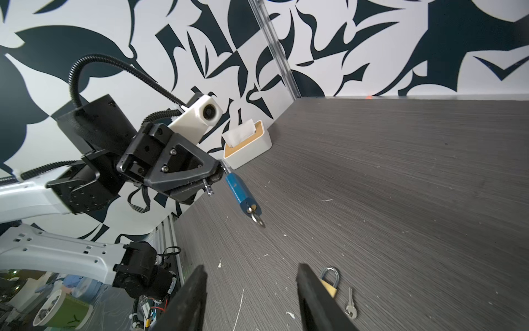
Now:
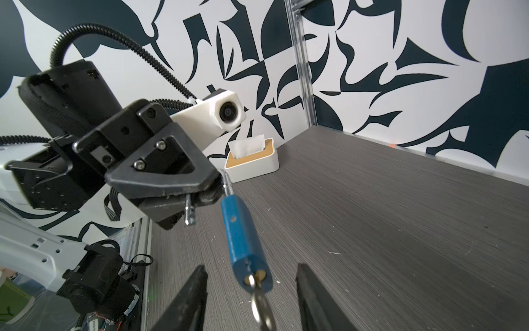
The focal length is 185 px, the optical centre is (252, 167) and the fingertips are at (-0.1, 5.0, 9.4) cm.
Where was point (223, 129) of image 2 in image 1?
[208, 125]
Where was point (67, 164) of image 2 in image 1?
[95, 172]
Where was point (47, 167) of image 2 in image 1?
[75, 177]
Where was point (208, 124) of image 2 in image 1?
[197, 125]
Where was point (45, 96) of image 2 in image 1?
[83, 124]
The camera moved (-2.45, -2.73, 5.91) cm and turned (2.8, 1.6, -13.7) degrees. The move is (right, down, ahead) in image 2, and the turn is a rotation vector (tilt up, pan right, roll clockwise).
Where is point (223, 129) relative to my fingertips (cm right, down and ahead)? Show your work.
Match in image 1: (208, 125)
Lens distortion: small, but non-square pixels can throw off triangulation
Depth by eye ≈ 19.6 cm
Right of the camera ≈ -3.2 cm
Down from the camera ≈ -3.8 cm
Offset = (right, down, depth) - fingertips = (-3.2, -3.8, 19.6) - (-0.1, 5.0, 9.4) = (-3.1, -8.8, 10.2) cm
Would the fingertips close on that exact spot? no
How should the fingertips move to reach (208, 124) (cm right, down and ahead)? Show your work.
Match in image 1: (197, 125)
Lens distortion: small, but non-square pixels can throw off triangulation
Depth by eye ≈ 19.3 cm
Right of the camera ≈ -4.6 cm
Down from the camera ≈ -4.2 cm
Offset = (right, down, depth) - fingertips = (-4.6, -4.2, 19.3) - (-0.1, 5.0, 9.4) = (-4.5, -9.2, 9.9) cm
Would the fingertips close on that exact spot? no
